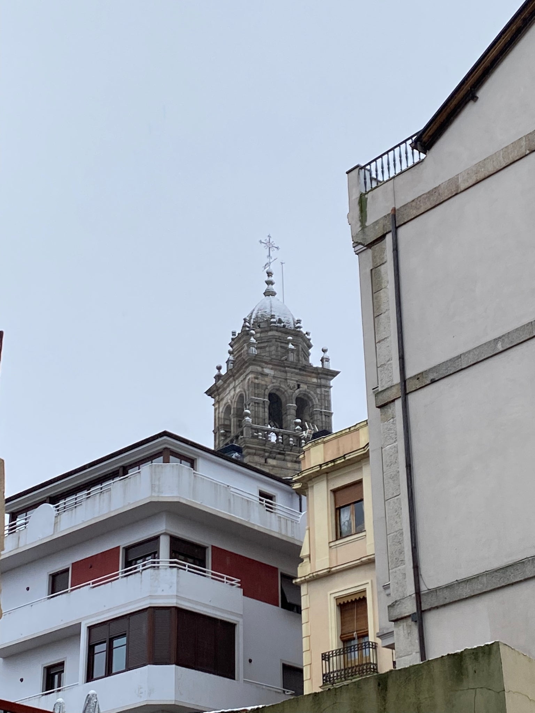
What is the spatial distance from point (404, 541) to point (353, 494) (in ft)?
41.5

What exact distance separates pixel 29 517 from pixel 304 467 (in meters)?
10.5

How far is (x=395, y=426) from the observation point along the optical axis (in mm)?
20750

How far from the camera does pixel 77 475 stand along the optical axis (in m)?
38.8

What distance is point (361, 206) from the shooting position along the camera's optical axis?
899 inches

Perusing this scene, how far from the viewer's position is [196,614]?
34.0 m

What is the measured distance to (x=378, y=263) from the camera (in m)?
22.2

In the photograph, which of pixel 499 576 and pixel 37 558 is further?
pixel 37 558

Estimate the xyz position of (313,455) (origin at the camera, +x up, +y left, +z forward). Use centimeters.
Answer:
(-269, -126, 3372)

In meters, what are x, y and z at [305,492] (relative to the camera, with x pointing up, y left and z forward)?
(-3.72, -1.05, 33.91)

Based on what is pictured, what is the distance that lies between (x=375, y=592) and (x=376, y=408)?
31.9 feet

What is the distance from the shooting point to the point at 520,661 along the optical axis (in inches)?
489

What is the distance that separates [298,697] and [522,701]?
8.03 feet

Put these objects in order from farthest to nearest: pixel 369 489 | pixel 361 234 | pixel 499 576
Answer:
pixel 369 489
pixel 361 234
pixel 499 576

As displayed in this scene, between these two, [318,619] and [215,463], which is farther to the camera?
[215,463]

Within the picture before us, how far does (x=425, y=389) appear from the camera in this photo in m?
20.4

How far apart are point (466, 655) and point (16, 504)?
30.2m

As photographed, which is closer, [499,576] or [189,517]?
[499,576]

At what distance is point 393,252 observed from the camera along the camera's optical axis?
858 inches

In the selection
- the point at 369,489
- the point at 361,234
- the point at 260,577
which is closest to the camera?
the point at 361,234

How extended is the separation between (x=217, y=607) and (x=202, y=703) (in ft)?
9.28

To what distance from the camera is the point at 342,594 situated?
3123 centimetres

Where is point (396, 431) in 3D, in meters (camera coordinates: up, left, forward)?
(-1.26, -2.15, 20.69)
